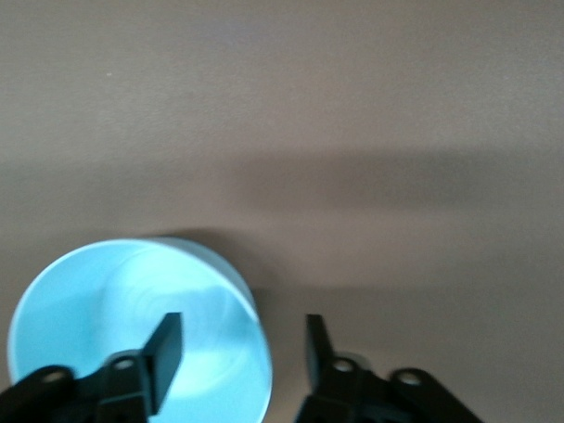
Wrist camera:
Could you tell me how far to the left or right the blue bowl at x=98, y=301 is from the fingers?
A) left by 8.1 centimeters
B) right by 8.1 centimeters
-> A
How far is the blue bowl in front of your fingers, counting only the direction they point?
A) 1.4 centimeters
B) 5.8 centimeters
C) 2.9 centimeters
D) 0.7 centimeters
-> C
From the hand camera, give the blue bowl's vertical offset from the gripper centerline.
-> up by 0.3 centimeters
